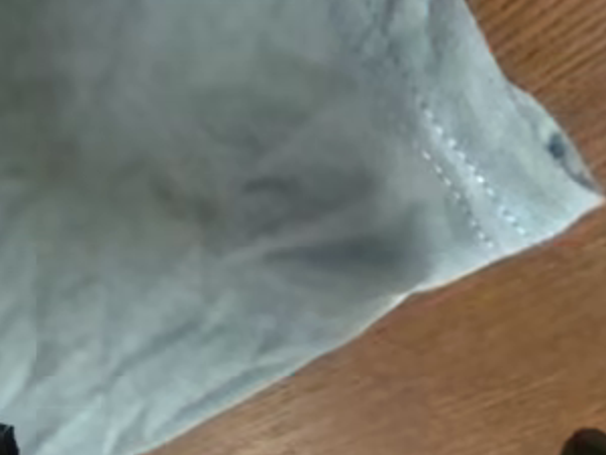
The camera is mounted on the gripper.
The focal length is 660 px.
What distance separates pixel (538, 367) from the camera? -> 0.150 meters.
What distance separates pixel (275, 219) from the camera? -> 0.152 meters.
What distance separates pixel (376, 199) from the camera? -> 0.143 meters.
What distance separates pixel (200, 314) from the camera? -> 0.169 meters.
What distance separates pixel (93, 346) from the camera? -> 0.184 meters.
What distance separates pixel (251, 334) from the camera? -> 0.168 meters.
